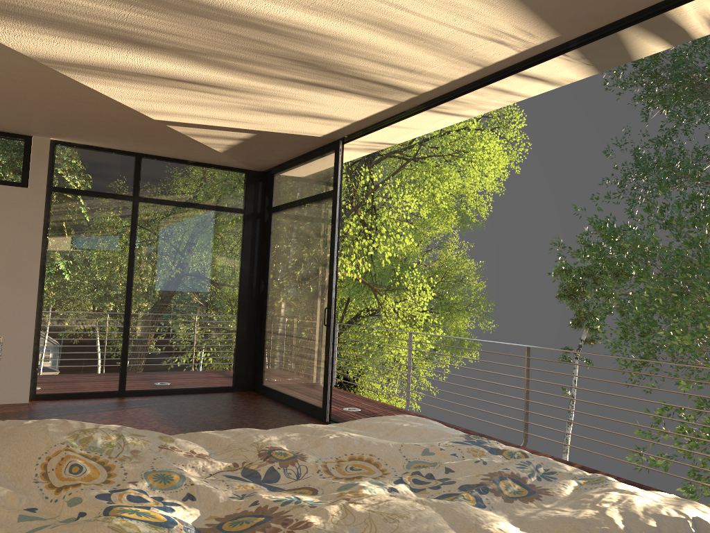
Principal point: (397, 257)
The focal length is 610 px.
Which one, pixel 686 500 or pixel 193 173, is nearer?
pixel 686 500

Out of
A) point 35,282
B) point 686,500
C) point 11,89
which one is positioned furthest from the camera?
point 35,282

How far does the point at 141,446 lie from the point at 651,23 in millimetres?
2957

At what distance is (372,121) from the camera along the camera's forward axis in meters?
4.85

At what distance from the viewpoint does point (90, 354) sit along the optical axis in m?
6.02

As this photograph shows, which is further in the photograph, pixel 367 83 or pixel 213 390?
pixel 213 390

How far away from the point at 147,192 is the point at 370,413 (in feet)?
10.6

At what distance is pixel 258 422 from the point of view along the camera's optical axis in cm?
519

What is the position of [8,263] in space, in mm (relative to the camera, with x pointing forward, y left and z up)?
(5592, 3552, -55)

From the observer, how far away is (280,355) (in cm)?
627

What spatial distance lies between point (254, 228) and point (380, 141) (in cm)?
198

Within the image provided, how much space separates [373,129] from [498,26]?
2.26 metres

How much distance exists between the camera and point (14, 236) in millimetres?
5623

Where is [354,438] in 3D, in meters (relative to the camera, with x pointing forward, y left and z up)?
(2.05, 0.15, -0.61)

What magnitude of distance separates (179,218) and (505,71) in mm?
4179

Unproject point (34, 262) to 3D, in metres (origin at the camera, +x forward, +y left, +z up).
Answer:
(5.70, 3.38, -0.05)

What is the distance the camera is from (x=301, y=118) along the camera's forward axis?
4504 millimetres

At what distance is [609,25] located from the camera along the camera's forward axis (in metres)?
3.02

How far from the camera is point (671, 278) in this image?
31.9 feet

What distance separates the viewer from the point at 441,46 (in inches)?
123

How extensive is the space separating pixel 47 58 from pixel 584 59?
285 cm

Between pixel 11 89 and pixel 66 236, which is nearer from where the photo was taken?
pixel 11 89

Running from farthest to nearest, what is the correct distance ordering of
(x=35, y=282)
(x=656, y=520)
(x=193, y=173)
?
(x=193, y=173) → (x=35, y=282) → (x=656, y=520)
